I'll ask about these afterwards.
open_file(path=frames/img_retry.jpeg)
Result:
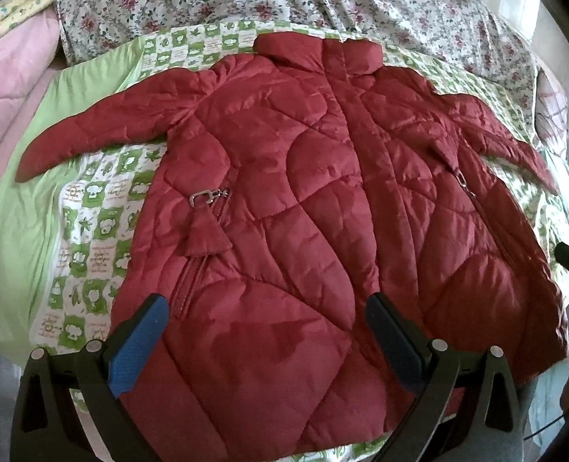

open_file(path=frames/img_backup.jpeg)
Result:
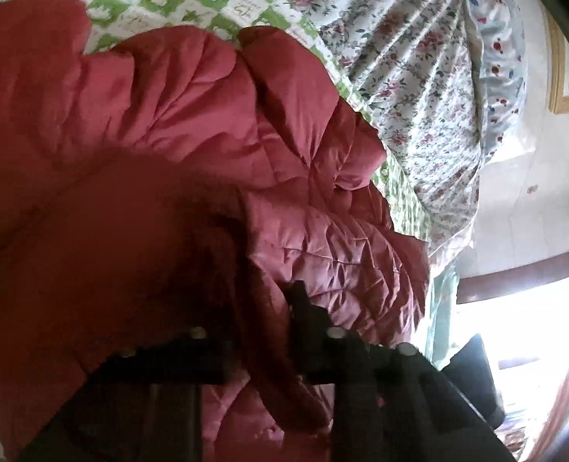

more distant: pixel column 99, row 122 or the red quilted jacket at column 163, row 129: The red quilted jacket at column 163, row 129
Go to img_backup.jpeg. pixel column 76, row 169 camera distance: 7 cm
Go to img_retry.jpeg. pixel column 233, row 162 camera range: 25 cm
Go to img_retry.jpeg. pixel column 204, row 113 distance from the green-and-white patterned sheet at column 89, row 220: 21 cm
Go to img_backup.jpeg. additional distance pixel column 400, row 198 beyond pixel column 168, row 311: 45 cm
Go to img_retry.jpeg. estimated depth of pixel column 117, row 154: 28 cm
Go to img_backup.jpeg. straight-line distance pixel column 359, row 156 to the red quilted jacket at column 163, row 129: 25 cm
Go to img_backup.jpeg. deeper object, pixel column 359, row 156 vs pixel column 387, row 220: Pixel column 387, row 220
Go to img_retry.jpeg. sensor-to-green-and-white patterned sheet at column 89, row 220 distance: 23 cm
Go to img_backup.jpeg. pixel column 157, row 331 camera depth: 9 cm
